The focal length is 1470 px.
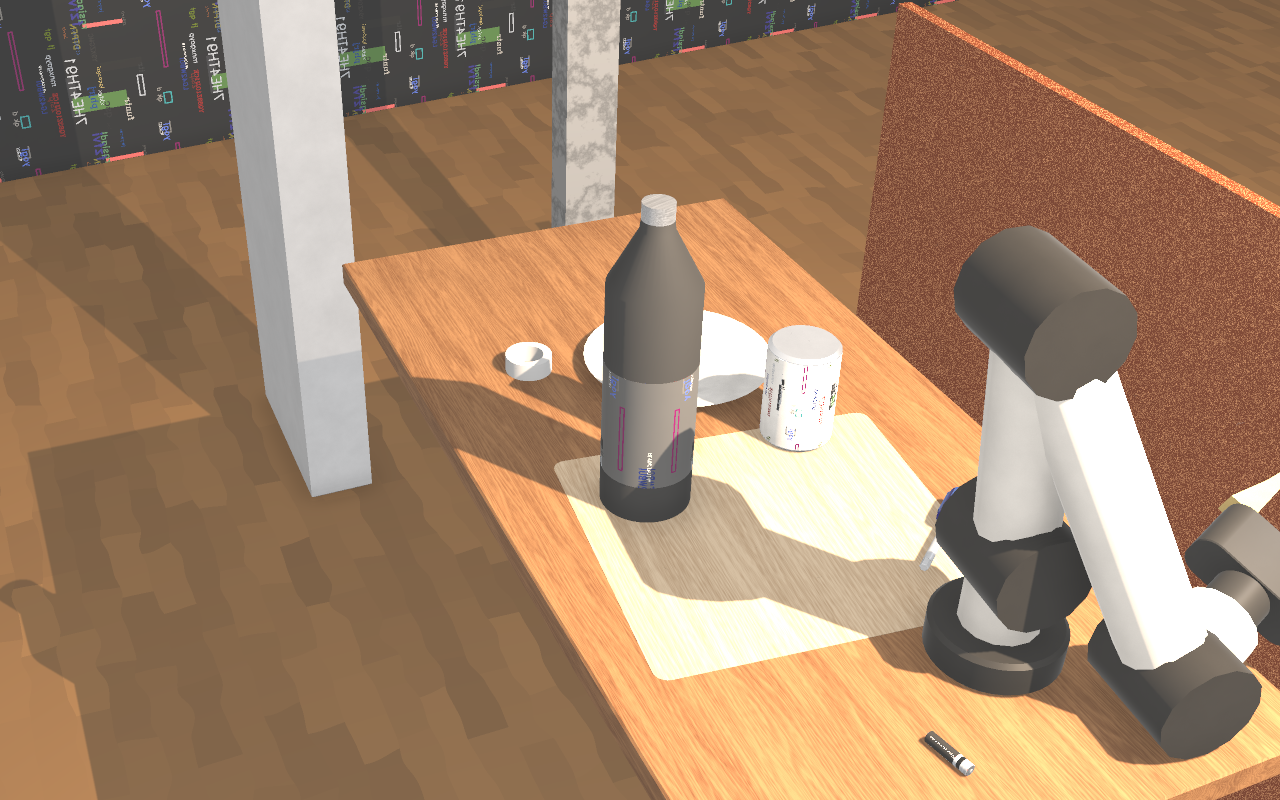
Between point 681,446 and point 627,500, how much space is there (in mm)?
75

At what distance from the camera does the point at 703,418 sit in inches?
60.32

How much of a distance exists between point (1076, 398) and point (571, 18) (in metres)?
1.694

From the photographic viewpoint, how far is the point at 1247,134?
4.157m

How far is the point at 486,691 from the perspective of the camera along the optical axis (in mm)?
2221

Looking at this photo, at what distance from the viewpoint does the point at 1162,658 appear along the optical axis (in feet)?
3.696

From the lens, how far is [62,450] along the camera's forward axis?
8.833 feet

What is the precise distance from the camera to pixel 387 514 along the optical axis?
2.571 m

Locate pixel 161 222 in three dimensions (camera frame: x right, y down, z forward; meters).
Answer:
(-1.126, -0.418, 3.460)

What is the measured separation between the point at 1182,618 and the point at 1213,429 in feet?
1.718

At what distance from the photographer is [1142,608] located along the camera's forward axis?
1.112 m

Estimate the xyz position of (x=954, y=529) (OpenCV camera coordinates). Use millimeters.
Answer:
(256, 105, 1196)

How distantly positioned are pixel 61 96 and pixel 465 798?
232.2 centimetres

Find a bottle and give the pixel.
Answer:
(650, 370)

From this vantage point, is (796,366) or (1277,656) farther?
(1277,656)

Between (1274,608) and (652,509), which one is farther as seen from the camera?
(652,509)

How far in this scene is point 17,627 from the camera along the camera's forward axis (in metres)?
2.299
